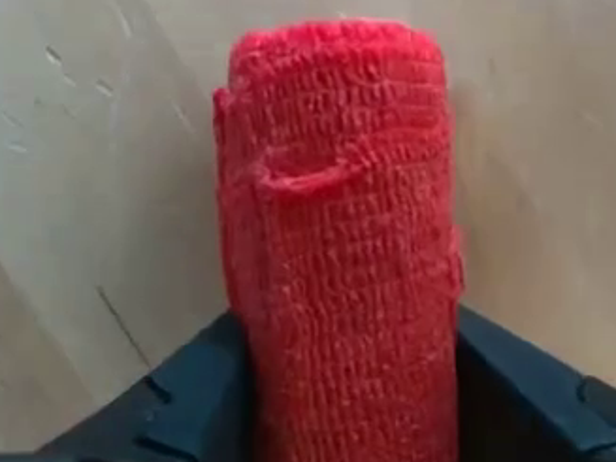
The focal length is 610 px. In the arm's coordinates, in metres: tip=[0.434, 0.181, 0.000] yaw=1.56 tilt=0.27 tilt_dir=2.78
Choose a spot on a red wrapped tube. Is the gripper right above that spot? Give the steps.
Red wrapped tube: pixel (341, 251)
Spot straight below the gripper: (362, 336)
Error right in the picture ≈ -0.008 m
Error up in the picture ≈ 0.019 m
Picture right, in the arm's axes = (cos(yaw), sin(yaw)) = (cos(1.56), sin(1.56)) = (0.011, 1.000)
Picture up, in the arm's axes = (-sin(yaw), cos(yaw)) = (-1.000, 0.011)
Move = error right × picture right + error up × picture up = -0.008 × (0.011, 1.000) + 0.019 × (-1.000, 0.011) = (-0.019, -0.008) m
Goal = tip + move = (0.434, 0.181) + (-0.019, -0.008) = (0.415, 0.173) m
Length of the move = √((-0.019)² + (-0.008)²) = 0.021 m
Lined up (within 0.02 m)? 0.021 ≥ 0.02, so no
